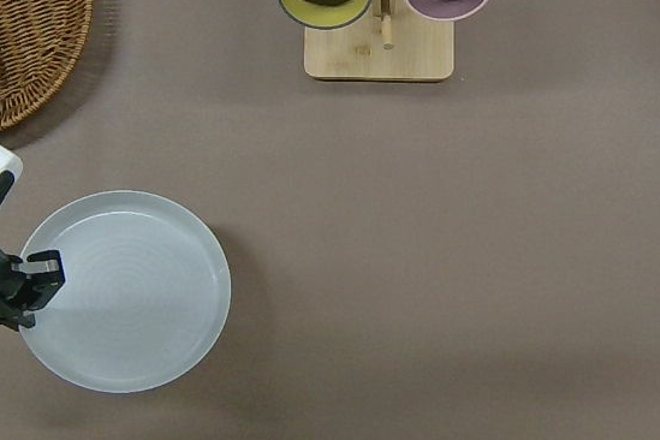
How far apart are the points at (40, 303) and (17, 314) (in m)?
0.022
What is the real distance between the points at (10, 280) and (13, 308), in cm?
4.5
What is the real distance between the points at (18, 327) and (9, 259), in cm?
11.9
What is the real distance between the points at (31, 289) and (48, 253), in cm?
4.7
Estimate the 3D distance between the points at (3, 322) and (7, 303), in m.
0.060
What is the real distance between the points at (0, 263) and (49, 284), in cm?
5.7
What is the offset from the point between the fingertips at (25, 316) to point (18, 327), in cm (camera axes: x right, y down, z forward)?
0.1, 0.6, -1.6
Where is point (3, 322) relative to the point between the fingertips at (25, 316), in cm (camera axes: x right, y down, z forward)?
-0.1, -0.2, -3.8
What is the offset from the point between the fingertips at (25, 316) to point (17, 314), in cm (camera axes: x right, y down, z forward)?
1.4, -1.0, -4.5
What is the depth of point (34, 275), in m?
0.632
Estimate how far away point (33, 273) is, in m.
0.628
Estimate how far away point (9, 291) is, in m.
0.624
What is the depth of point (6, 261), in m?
0.602
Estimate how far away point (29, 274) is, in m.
0.628
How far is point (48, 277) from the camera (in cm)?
63.5
